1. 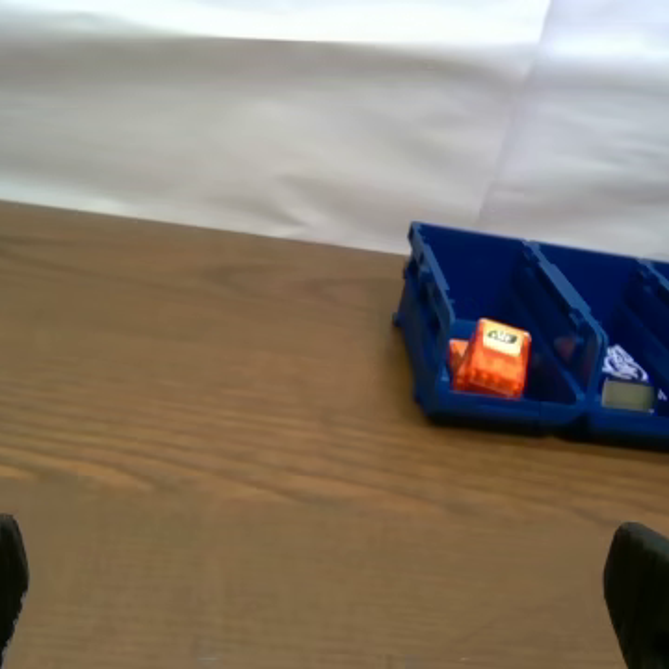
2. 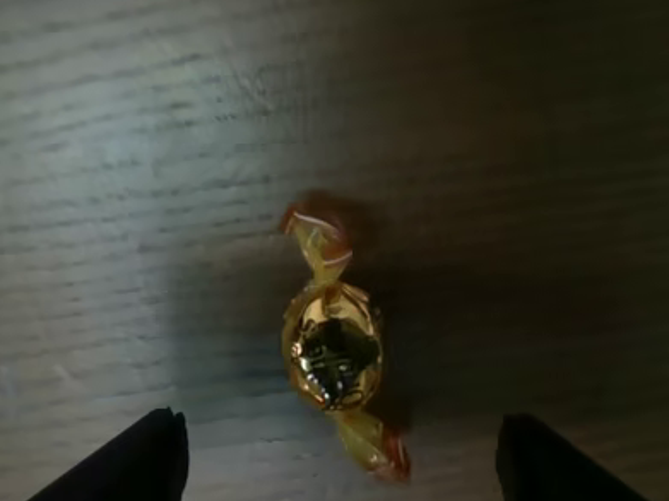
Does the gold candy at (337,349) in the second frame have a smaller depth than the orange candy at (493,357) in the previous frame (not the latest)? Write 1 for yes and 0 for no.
1
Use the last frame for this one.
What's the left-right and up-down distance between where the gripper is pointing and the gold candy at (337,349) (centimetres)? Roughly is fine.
left by 0 / up by 1
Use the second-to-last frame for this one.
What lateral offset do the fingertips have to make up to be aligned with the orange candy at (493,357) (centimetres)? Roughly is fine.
right by 11
